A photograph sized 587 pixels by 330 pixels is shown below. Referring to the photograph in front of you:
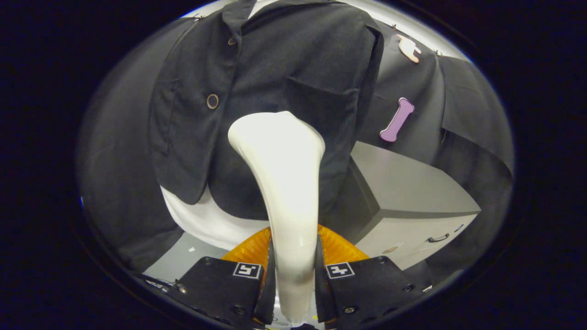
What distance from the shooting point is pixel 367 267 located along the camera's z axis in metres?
0.056

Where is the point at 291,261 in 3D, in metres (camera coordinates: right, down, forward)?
(-0.005, 0.082, 0.090)

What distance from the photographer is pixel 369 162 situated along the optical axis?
0.841ft

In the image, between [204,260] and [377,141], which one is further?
[377,141]

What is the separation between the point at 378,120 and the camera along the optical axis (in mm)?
631

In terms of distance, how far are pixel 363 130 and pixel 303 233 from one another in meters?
0.702

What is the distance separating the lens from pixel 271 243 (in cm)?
10.2

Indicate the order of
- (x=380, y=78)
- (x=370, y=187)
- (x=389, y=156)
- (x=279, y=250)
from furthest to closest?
(x=380, y=78), (x=389, y=156), (x=370, y=187), (x=279, y=250)

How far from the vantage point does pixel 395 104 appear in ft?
1.877

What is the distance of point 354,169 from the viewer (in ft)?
0.737

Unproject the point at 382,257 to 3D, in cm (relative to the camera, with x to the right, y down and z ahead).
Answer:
(5.2, 6.4, 6.2)

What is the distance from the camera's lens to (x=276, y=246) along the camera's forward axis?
0.329 feet

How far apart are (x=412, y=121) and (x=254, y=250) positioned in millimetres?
945

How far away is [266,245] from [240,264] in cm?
3.8

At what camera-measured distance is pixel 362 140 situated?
0.697 m

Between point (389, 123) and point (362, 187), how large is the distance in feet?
2.188

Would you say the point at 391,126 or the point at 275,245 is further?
the point at 391,126

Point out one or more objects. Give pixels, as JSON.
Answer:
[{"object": "grey cabinet", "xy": [412, 197]}, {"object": "dark jacket", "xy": [275, 69]}, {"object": "white garment steamer", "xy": [282, 183]}]
